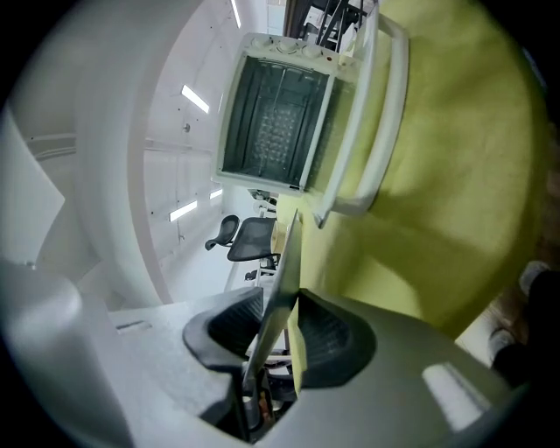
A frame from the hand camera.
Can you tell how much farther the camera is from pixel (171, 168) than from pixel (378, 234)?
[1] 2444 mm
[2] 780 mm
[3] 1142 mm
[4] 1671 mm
[1] 2444 mm
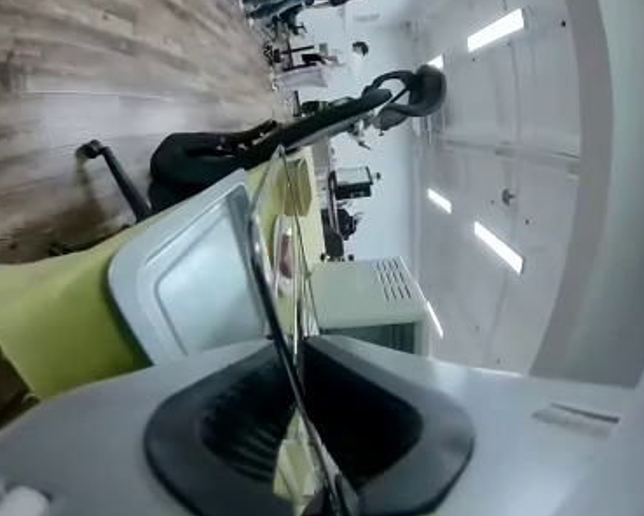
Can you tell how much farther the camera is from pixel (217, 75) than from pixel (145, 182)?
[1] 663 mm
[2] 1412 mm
[1] 663 mm
